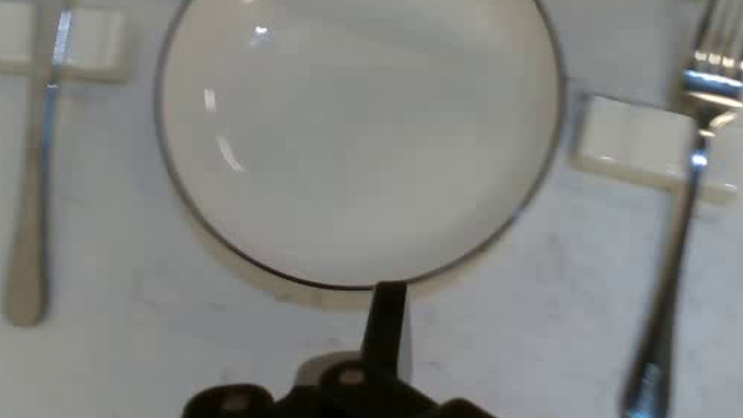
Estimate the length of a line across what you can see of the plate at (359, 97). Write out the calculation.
True span ~ 18.4 cm
Edges: (159, 130), (560, 63)
Apparent span = sqrt((560 - 159)**2 + (130 - 63)**2) = 407 px
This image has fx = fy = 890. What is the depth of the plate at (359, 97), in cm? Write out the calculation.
Depth = focal length * true span / apparent span = 890 * 18.4 / 407 = 40.2 cm
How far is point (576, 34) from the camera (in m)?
0.438
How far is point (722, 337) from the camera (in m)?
0.395
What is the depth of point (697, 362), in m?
0.392
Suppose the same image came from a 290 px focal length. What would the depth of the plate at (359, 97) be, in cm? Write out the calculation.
Depth = focal length * true span / apparent span = 290 * 18.4 / 407 = 13.1 cm
